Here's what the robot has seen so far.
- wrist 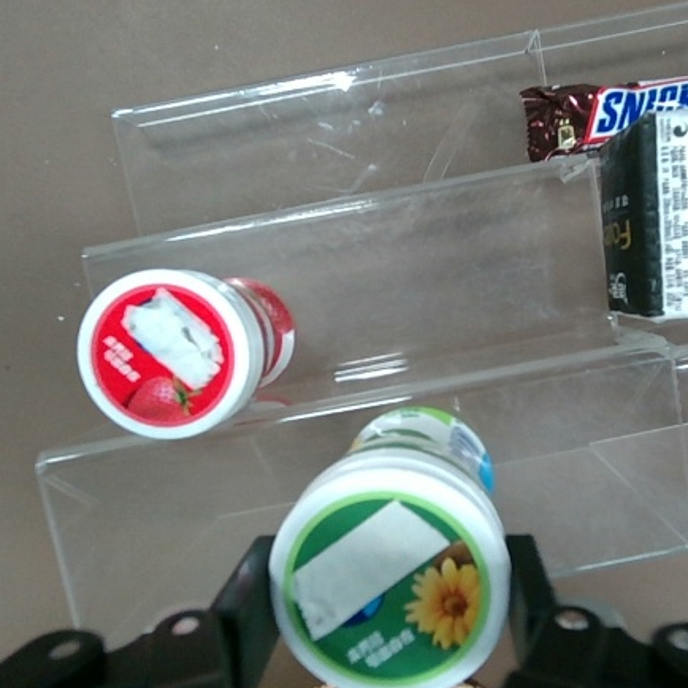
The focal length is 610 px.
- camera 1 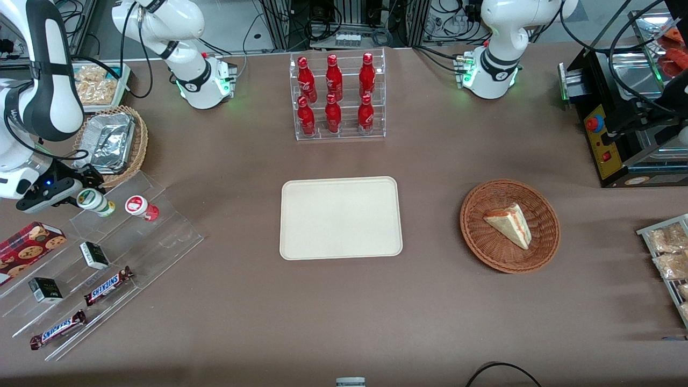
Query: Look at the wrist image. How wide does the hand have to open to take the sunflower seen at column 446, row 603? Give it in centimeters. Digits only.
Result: 1.4
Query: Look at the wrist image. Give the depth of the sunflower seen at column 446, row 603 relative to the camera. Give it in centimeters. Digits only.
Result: 13.2
